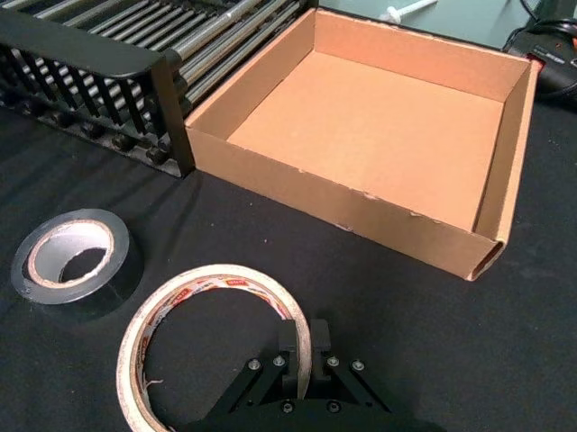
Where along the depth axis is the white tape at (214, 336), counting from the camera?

18.5 cm.

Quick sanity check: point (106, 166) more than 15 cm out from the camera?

Yes.

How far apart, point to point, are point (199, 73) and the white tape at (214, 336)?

16.6 cm.

